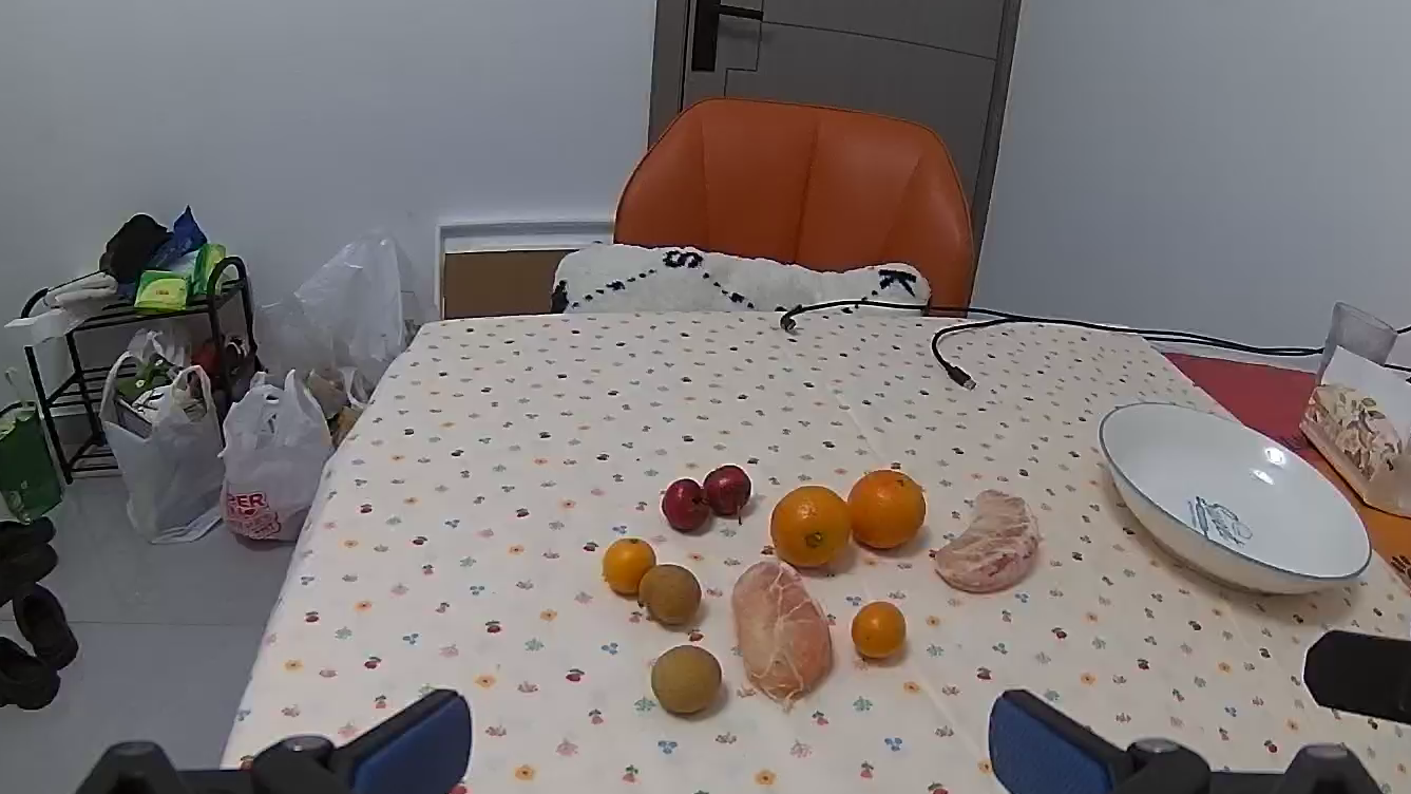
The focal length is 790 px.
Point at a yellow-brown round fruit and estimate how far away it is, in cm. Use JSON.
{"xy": [687, 674], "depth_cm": 29.7}
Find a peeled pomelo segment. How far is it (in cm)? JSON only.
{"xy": [992, 554], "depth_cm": 37.7}
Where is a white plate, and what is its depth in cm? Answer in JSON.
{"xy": [1226, 497], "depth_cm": 47.6}
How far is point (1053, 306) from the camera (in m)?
1.65
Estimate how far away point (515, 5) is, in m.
1.42
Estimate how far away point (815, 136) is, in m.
1.00
